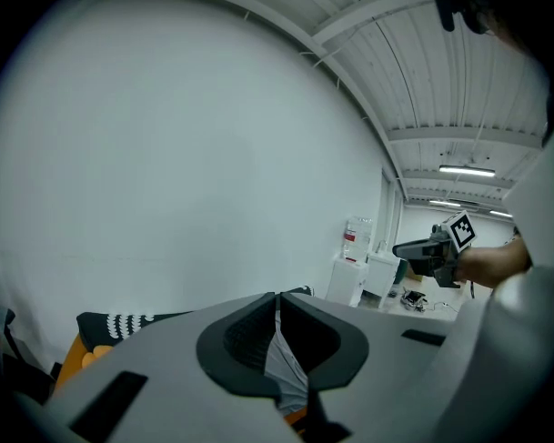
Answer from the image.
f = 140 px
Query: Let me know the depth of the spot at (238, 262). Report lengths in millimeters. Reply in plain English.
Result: The camera sees the spot at (238, 262) at a depth of 734 mm.
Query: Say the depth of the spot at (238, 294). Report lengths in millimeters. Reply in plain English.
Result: From the lens, the spot at (238, 294) is about 753 mm away.
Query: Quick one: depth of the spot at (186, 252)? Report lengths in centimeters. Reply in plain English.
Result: The estimated depth of the spot at (186, 252) from the camera is 56.7 cm.
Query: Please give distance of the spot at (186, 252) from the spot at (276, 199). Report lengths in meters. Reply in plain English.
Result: The Euclidean distance from the spot at (186, 252) to the spot at (276, 199) measures 0.568 m.
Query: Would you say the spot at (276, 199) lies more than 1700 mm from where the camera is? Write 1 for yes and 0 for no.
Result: 0
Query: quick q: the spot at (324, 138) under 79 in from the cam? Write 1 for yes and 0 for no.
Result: 1
